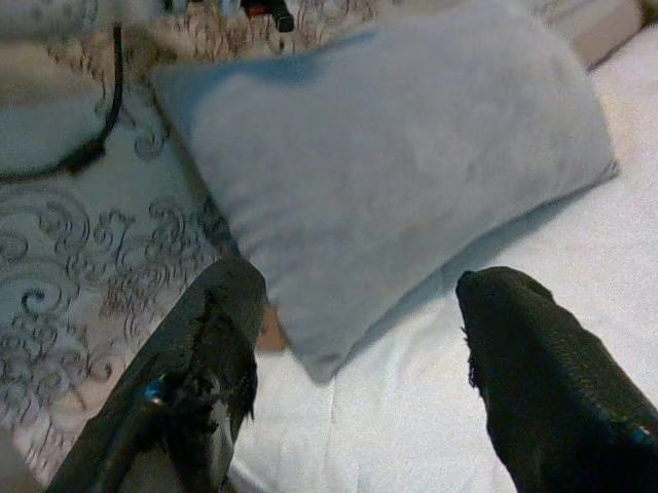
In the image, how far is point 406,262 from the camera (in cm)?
31.5

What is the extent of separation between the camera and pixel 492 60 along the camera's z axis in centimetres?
33.8

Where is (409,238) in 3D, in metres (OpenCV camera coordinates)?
(0.058, -0.002, 0.309)

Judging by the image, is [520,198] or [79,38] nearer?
[79,38]

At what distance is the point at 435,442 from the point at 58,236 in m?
0.271

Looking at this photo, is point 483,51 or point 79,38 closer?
point 79,38

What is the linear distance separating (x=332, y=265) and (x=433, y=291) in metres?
0.112

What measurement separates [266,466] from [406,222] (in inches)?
7.69

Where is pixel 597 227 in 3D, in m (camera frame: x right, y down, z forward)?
(0.245, -0.013, 0.384)

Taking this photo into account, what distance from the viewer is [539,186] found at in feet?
1.214

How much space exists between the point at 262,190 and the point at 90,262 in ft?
0.407

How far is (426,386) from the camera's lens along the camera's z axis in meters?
0.289

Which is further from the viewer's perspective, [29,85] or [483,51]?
[483,51]

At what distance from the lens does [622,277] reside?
33.2cm

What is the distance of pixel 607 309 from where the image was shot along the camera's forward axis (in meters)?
0.309

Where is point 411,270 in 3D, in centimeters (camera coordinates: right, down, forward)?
(6.2, 2.2, 32.0)

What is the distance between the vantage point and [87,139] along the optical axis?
273 mm

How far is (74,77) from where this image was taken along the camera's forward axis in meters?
0.268

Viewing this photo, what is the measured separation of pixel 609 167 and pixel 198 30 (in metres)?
0.411

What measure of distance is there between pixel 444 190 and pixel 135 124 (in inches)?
8.92

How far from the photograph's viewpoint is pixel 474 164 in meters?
0.326
